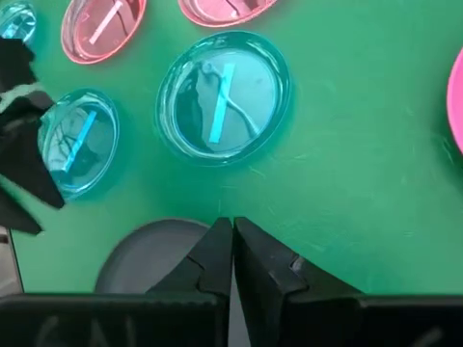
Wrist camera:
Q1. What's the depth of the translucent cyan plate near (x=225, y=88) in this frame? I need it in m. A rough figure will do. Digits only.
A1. 0.35

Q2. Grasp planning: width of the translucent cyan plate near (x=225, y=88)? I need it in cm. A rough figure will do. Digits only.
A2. 16

